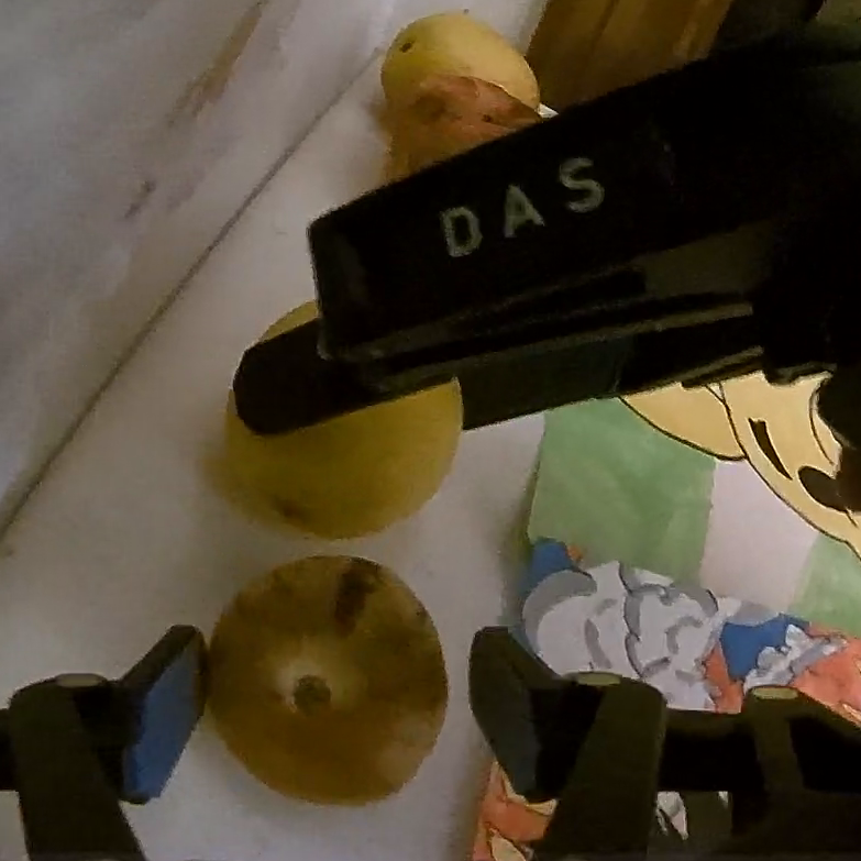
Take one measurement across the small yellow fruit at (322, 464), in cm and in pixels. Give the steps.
Physical size ~ 5.2 cm
Endpoints: (225, 470), (453, 457)
Size in pixels = sqrt((453 - 225)**2 + (470 - 457)**2) = 228 px
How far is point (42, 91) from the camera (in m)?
0.076
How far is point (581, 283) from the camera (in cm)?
9.6
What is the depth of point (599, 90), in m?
0.334
